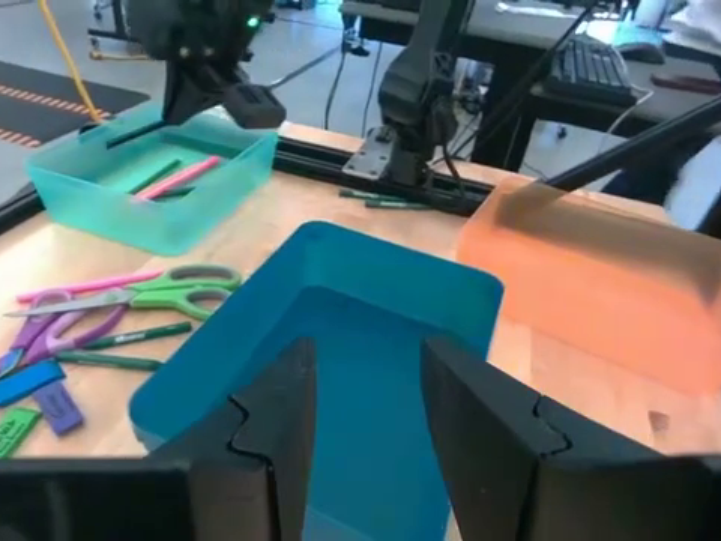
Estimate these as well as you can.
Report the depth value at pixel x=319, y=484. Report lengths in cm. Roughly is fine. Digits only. 31
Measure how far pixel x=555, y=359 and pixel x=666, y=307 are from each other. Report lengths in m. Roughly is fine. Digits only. 0.17
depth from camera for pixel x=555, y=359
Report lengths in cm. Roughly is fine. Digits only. 44
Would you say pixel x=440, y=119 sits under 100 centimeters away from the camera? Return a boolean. true
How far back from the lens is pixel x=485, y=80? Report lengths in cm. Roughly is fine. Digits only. 97
